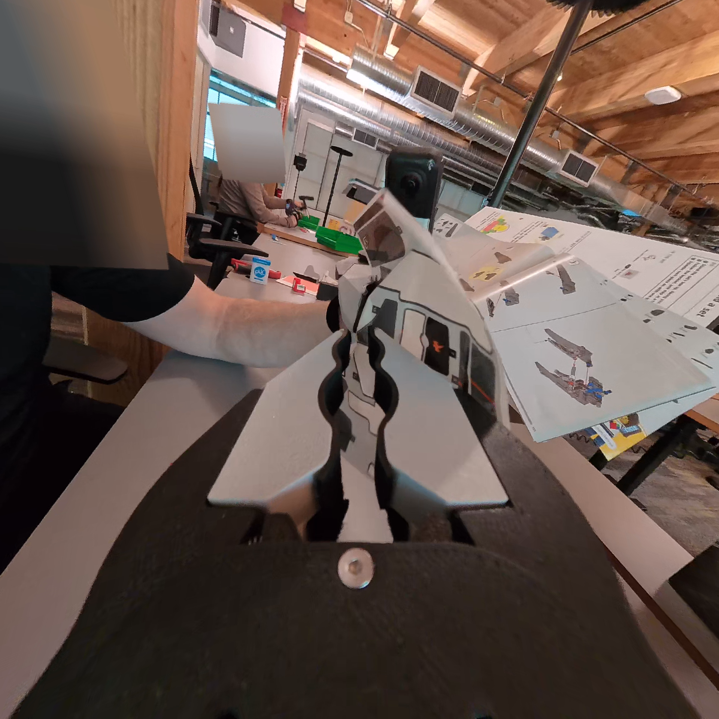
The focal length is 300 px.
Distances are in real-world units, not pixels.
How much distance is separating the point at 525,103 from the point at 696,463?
535.5 cm

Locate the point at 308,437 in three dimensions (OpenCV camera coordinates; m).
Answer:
(-0.013, 0.020, 0.078)

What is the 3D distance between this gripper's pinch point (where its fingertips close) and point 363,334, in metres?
0.003

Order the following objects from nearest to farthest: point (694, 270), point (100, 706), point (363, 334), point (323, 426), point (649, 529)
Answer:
point (100, 706) < point (323, 426) < point (363, 334) < point (694, 270) < point (649, 529)

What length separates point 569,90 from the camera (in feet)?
13.716

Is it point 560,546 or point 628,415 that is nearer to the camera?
point 560,546

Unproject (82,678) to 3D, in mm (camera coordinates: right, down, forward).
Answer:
(-37, 42, 40)

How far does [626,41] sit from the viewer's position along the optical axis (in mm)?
3176

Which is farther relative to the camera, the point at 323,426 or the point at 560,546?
the point at 323,426

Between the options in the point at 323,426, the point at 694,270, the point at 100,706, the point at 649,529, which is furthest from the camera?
the point at 649,529

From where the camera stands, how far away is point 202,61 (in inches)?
179.06

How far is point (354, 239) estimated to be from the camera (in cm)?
202.8

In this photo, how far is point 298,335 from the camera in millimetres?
421

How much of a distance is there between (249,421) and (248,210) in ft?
7.768

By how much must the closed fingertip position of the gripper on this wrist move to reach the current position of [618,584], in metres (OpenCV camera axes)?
(0.044, 0.053, -0.101)

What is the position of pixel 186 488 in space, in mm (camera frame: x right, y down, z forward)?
(-37, 28, 65)

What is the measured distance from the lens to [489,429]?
3.18 inches

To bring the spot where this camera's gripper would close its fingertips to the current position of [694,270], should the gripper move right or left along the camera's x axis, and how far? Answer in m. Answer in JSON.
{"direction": "right", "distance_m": 0.433}

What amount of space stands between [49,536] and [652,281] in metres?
0.692

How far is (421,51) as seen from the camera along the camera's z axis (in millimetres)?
4220

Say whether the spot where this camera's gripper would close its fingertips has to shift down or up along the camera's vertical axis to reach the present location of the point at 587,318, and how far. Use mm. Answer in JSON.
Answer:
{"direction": "up", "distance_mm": 38}

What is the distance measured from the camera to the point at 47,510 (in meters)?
0.339

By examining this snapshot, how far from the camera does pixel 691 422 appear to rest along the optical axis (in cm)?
150.6

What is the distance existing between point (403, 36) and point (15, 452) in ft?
17.814

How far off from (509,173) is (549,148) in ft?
16.660

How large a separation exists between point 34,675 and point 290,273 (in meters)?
1.125

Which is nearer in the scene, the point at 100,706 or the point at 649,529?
the point at 100,706
